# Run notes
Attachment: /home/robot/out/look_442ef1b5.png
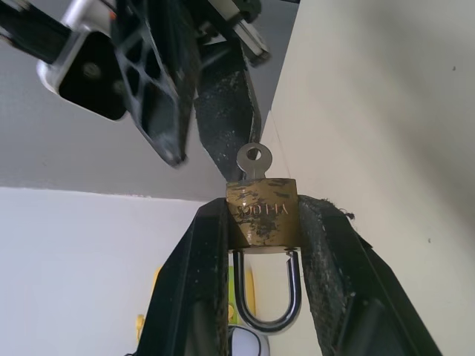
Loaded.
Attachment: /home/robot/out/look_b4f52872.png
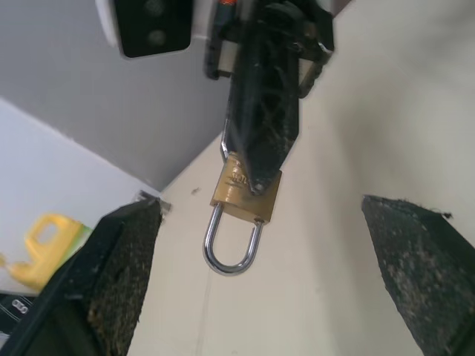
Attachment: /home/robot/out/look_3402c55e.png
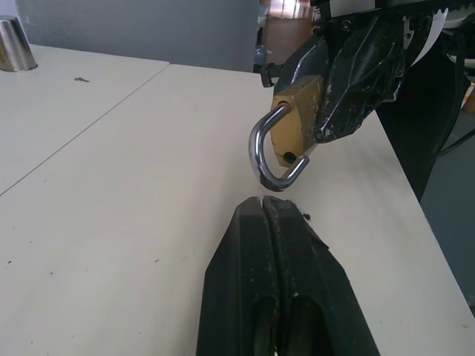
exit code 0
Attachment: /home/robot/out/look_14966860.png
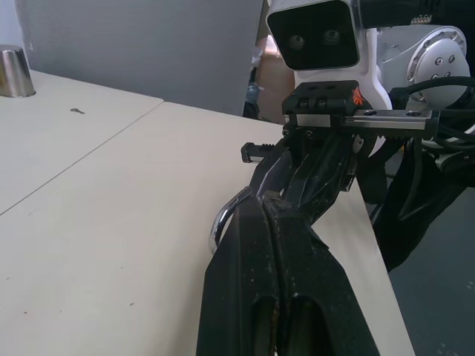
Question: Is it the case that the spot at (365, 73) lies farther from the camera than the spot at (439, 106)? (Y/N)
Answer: N

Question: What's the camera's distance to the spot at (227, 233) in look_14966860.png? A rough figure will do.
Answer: roughly 74 millimetres

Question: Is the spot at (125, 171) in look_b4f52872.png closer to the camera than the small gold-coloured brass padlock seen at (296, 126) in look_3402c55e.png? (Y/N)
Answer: N

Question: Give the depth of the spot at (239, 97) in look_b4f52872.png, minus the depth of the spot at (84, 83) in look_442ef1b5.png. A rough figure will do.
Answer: -34 millimetres

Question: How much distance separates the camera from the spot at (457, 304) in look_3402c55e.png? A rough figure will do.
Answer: roughly 205 millimetres

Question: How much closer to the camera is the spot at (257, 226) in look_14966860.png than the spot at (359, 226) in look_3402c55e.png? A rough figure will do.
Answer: 182 millimetres

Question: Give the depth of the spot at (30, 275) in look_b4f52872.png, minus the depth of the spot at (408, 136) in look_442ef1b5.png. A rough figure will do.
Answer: 268 millimetres

